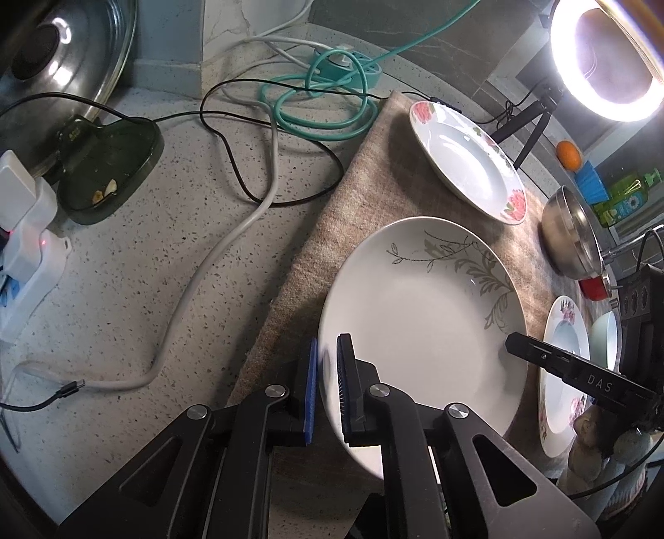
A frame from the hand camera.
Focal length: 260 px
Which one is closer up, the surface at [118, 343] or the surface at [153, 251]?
I'd say the surface at [118, 343].

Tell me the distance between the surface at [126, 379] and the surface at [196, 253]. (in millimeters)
~114mm

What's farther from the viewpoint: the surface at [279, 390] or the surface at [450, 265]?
The surface at [450, 265] is further away.

